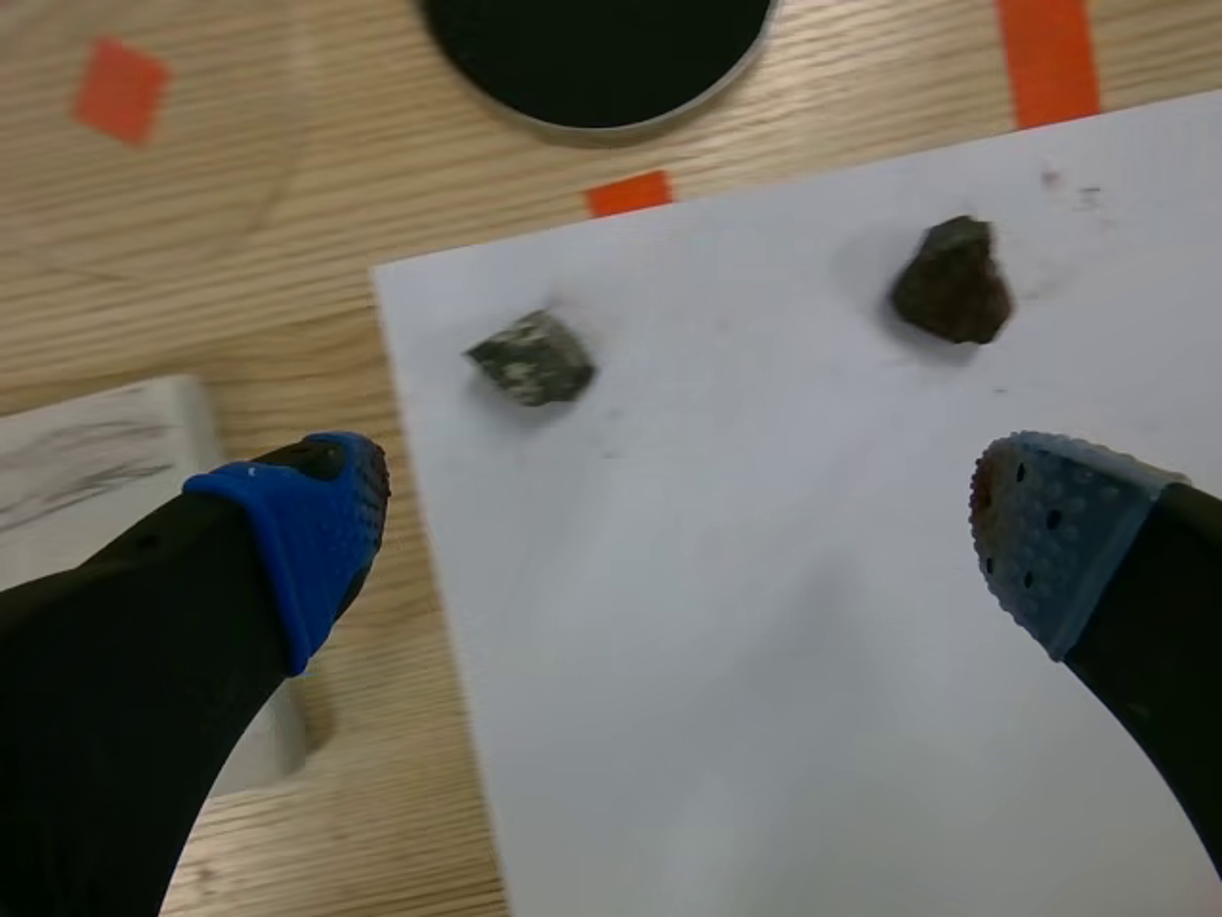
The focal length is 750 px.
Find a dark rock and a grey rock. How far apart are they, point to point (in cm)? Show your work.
Dark rock: pixel (949, 283), depth ≈ 16.1 cm
Grey rock: pixel (529, 356), depth ≈ 15.9 cm
Offset in the image plane ≈ 9.2 cm
Depth offset = 16.1 − 15.9 = 0.2 cm
Straight-line distance = √(offset in the image plane² + depth offset²) = √(9.2² + 0.2²) = 9.2 cm
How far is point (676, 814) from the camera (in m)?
0.188
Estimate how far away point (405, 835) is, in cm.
19.1
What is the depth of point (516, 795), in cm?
18.9
